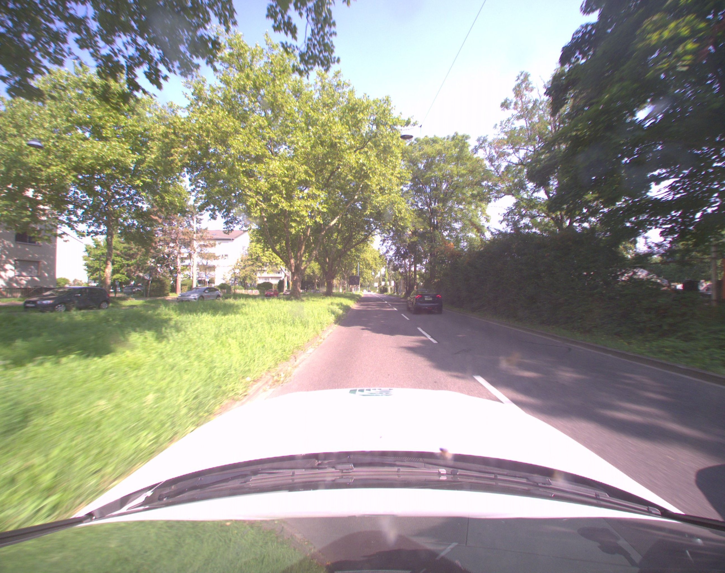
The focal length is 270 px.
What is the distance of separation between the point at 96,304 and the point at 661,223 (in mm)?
28952

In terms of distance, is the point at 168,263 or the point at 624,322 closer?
the point at 624,322

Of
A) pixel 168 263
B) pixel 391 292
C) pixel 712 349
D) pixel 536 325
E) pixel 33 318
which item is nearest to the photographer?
pixel 712 349

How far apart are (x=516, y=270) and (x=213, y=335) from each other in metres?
11.0

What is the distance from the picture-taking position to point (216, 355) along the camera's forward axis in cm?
471

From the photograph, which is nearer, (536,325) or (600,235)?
(600,235)

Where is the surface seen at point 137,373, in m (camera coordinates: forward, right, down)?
(3.80, -3.23, 1.22)

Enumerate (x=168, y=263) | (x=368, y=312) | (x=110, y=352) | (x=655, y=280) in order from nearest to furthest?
(x=110, y=352)
(x=655, y=280)
(x=368, y=312)
(x=168, y=263)

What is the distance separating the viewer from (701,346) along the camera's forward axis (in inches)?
194

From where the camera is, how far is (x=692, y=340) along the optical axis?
17.2ft

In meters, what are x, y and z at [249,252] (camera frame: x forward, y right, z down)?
(60.65, -26.49, -7.10)

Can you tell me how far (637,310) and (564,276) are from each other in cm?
212

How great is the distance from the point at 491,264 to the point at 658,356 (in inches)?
311

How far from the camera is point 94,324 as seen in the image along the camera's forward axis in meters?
6.77

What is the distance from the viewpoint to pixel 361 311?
747 inches

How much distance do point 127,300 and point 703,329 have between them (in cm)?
3272

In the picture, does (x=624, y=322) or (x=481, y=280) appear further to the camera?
(x=481, y=280)

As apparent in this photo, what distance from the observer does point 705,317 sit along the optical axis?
18.4 feet

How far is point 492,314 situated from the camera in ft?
41.4

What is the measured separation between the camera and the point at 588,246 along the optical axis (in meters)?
8.29

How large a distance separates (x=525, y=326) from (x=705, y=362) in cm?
533

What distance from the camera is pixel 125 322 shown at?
745 centimetres

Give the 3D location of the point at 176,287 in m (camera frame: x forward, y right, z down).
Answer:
(39.50, -27.85, 0.34)
